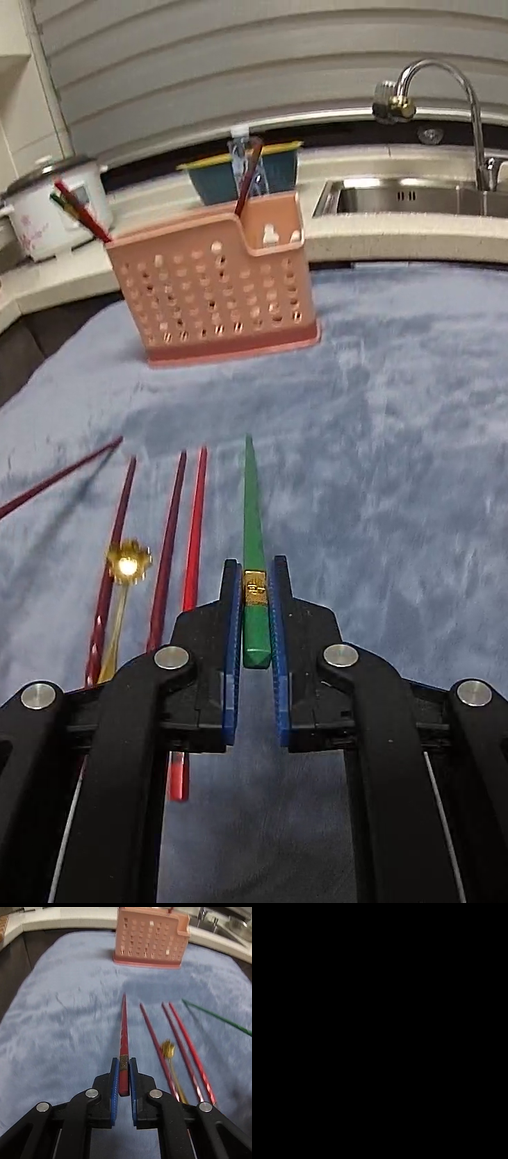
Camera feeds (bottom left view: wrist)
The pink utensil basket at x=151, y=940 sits 12.9 inches from the camera.
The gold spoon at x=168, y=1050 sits 9.2 inches from the camera.
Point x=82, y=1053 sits 8.8 inches from the camera.
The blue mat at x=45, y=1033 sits 9.1 inches from the camera.
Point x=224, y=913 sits 34.3 inches from the camera.
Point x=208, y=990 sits 13.6 inches from the camera.
